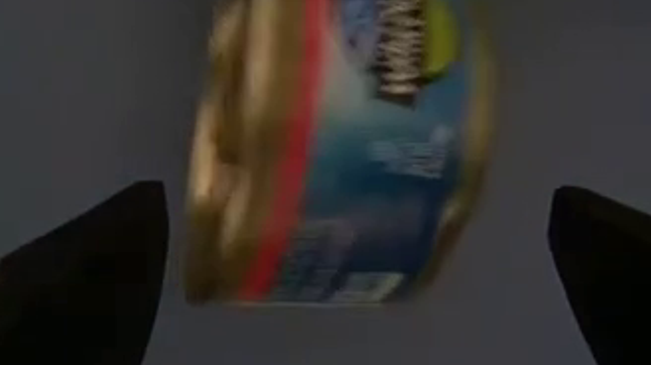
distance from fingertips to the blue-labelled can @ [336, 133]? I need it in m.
0.016
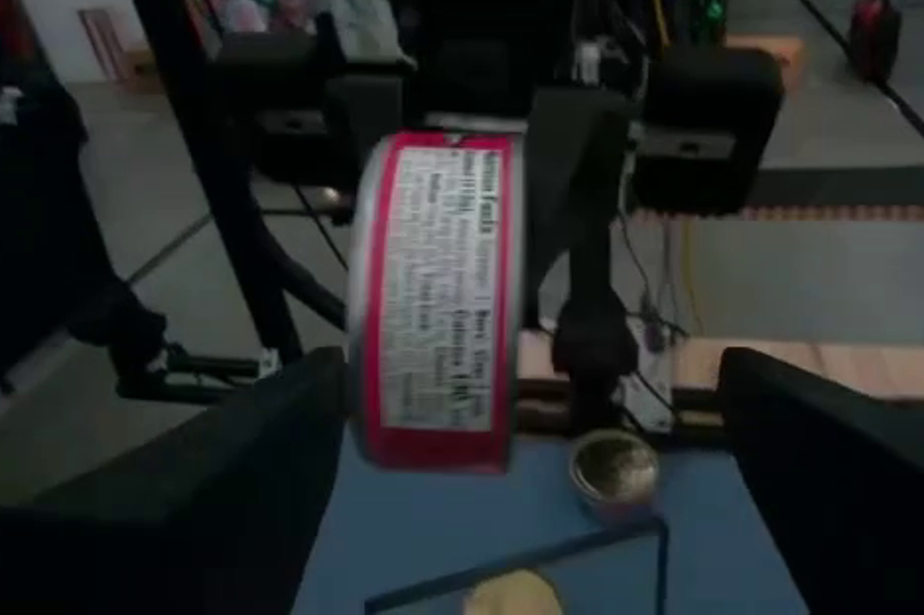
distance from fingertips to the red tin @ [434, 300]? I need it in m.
0.022
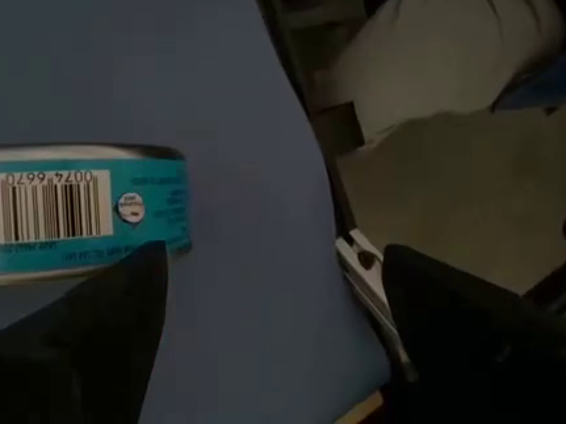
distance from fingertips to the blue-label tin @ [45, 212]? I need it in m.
0.063
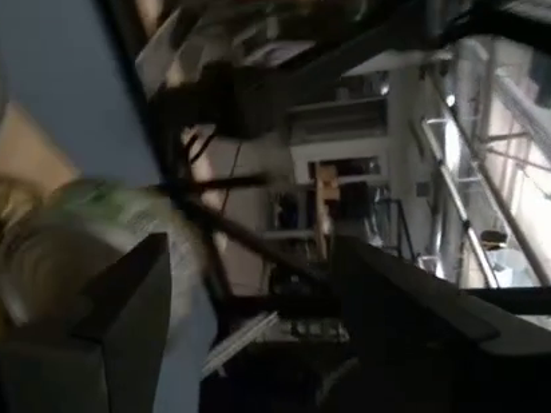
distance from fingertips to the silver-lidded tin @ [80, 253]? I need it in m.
0.077
